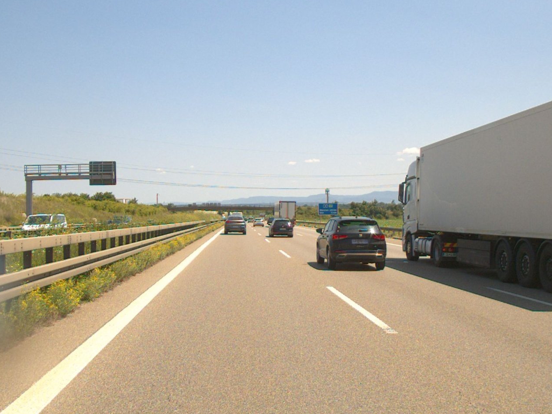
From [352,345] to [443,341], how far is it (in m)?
1.33

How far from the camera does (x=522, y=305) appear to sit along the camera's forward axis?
44.5 feet

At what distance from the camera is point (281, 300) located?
13.6 m

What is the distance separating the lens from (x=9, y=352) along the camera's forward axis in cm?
793

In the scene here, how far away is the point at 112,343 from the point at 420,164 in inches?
768

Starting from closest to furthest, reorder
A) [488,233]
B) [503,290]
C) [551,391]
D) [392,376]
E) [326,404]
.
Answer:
[326,404]
[551,391]
[392,376]
[503,290]
[488,233]

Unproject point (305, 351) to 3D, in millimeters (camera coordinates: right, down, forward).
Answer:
(348, 1626, 8307)

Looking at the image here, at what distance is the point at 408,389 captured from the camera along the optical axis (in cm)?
658

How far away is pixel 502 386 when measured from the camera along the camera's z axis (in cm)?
683

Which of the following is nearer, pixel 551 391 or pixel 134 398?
pixel 134 398

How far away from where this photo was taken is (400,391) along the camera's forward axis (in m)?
6.54

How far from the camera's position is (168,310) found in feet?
38.7

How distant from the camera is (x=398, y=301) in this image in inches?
538

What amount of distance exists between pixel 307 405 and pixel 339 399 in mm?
325

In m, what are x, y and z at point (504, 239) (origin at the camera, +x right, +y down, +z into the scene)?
(6.32, 0.84, 19.75)

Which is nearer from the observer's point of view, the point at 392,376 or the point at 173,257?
the point at 392,376

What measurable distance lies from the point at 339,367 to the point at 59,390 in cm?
290

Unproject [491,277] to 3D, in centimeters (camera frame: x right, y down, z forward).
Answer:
(623, 193, 2069)

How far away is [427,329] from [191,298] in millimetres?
5180

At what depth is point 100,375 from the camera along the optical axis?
6951 mm

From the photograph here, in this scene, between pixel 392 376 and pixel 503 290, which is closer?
pixel 392 376

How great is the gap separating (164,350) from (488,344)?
13.5ft

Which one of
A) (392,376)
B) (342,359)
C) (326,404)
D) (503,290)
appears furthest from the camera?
(503,290)
